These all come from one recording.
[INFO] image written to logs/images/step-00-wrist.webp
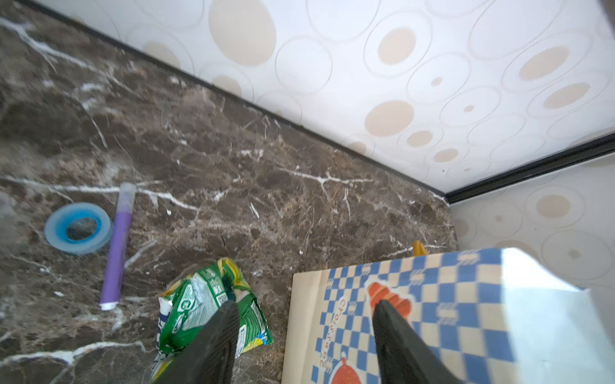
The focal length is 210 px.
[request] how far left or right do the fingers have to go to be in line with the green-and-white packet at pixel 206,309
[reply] left by 4.1 inches
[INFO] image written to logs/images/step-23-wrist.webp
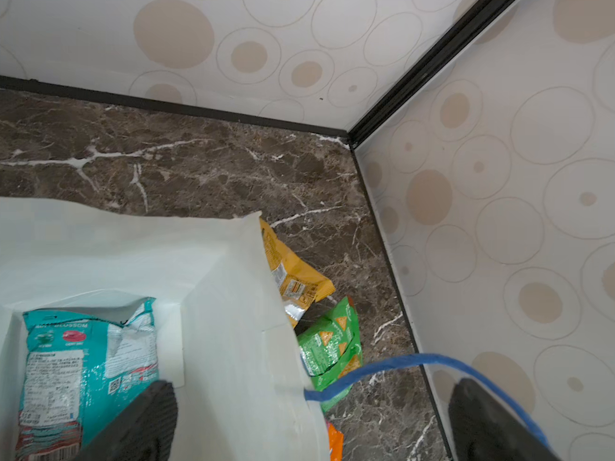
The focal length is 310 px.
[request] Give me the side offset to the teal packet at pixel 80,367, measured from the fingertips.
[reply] left by 8.4 inches
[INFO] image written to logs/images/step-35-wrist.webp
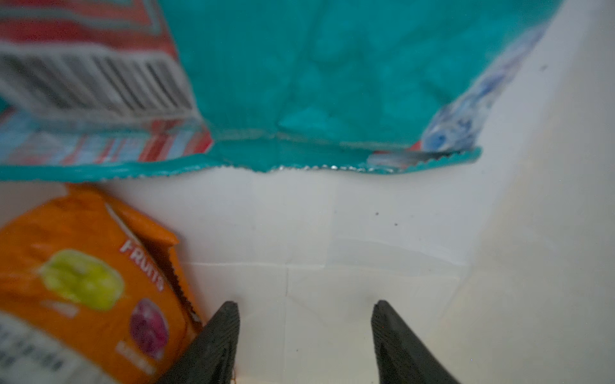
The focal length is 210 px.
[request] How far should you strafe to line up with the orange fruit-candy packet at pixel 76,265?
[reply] left by 2.2 inches
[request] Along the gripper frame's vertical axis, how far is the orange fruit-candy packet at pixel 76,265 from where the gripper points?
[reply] up by 1.9 inches
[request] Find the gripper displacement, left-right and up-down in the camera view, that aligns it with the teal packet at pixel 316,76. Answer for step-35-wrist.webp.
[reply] right by 0.1 inches; up by 3.5 inches
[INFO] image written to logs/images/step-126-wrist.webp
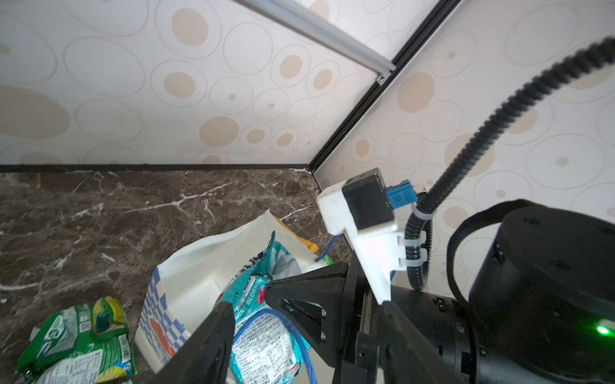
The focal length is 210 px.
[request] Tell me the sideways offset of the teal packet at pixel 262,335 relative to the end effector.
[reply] left by 1.4 inches
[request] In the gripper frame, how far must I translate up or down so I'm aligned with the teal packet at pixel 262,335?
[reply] down by 4.2 inches
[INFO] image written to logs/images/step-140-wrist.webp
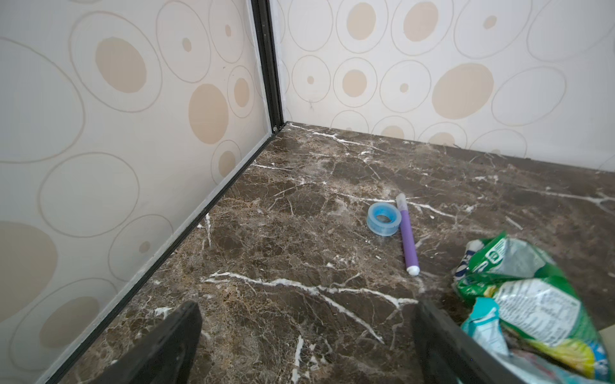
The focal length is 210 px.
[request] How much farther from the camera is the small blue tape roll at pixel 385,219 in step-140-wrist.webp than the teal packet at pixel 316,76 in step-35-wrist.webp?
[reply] 11.5 inches
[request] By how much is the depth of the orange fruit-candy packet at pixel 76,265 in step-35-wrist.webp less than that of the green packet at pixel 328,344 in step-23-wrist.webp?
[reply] 14.5 inches
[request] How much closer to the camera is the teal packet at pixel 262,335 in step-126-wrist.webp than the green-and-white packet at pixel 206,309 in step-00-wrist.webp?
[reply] 1.5 inches
